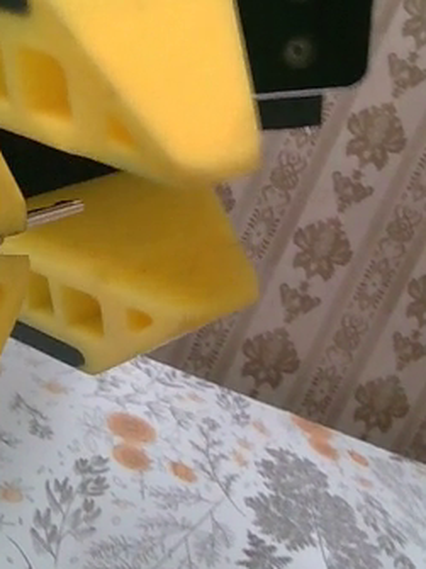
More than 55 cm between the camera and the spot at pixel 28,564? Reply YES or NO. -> NO
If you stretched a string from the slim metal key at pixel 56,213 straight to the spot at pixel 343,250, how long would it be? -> It comes to 61.6 cm.
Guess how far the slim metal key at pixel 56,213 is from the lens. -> About 13.3 cm from the camera.
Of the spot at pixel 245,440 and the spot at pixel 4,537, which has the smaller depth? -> The spot at pixel 4,537, it seems.
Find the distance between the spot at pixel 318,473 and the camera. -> 57.4 cm from the camera.
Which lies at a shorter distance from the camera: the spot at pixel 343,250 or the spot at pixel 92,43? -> The spot at pixel 92,43, it seems.
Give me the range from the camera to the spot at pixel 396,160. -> Close to 69.8 cm.
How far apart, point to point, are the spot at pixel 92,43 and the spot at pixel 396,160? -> My estimate is 65.6 cm.
